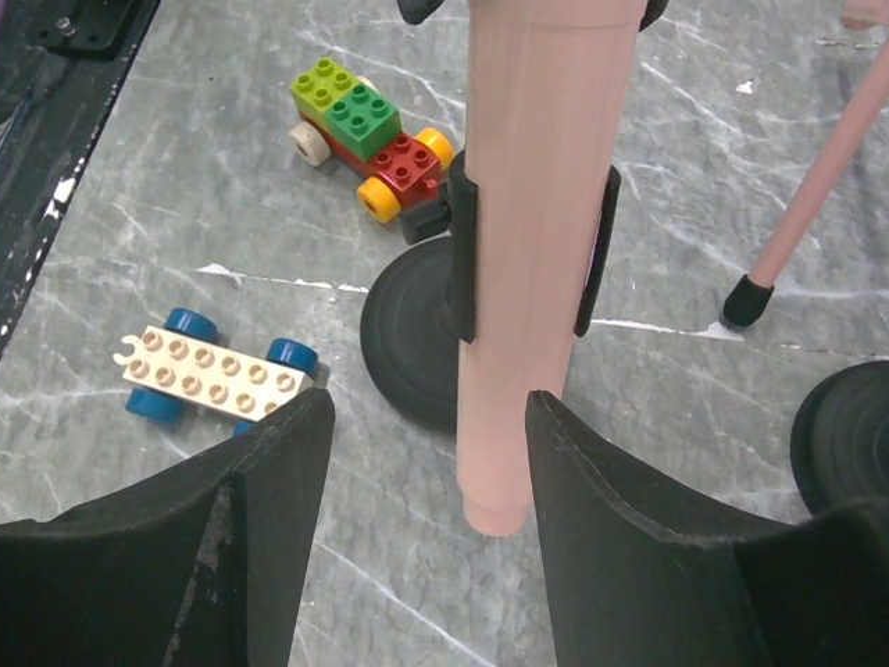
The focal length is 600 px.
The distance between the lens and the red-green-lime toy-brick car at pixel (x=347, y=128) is 0.348 m.
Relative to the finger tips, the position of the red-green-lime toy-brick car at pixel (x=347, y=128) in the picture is higher.
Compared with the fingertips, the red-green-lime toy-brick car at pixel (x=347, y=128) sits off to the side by 0.053 m left.
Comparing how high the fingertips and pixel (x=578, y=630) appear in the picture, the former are higher.
